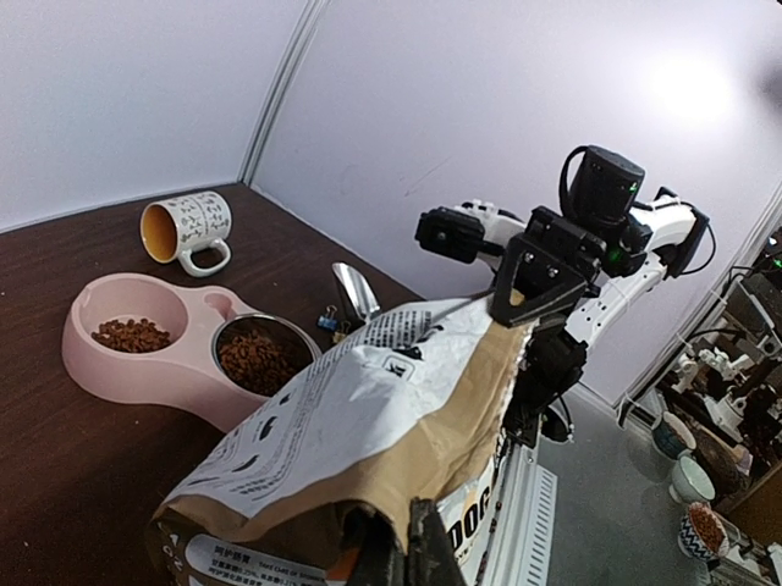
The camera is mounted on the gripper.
### how far ahead along the gripper direction is the pink double bowl at (180, 375)
A. 23 centimetres B. 11 centimetres C. 6 centimetres
A

### how far is the pink double bowl at (180, 375) off the gripper centerline, left or right?
A. 21 centimetres right B. 21 centimetres left
B

